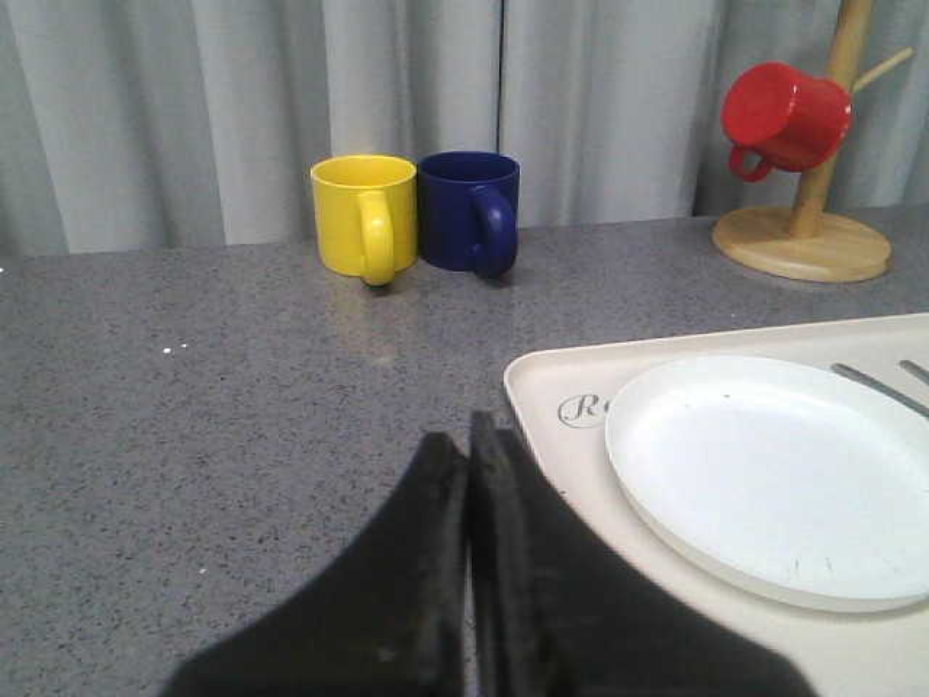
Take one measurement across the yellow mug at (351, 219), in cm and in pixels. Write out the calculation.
Actual size ≈ 8.4 cm
Edge pixels: (315, 219), (415, 219)
Size in pixels = 415 - 315 = 100 px
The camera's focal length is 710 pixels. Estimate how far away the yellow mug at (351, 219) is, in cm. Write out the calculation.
Depth = focal length · actual size / size in pixels = 710 · 8.4 / 100 = 59.6 cm
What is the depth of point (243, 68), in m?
0.591
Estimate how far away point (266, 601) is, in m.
0.315
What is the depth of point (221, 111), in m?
0.601
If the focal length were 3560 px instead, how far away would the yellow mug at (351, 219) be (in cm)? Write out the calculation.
Depth = focal length · actual size / size in pixels = 3560 · 8.4 / 100 = 299.0 cm
